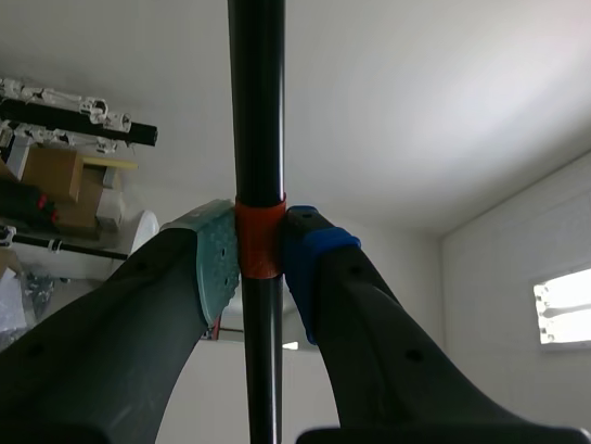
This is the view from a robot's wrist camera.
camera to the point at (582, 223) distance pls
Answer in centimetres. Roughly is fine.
It's about 169 centimetres away.
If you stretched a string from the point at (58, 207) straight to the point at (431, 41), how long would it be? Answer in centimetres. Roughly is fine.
190 centimetres or so.
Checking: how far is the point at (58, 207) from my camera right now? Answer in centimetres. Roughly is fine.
Maybe 215 centimetres.
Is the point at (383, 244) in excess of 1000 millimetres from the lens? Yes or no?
yes
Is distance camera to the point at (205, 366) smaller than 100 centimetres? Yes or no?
no
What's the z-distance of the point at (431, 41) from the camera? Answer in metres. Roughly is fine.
I'd say 1.28 metres.
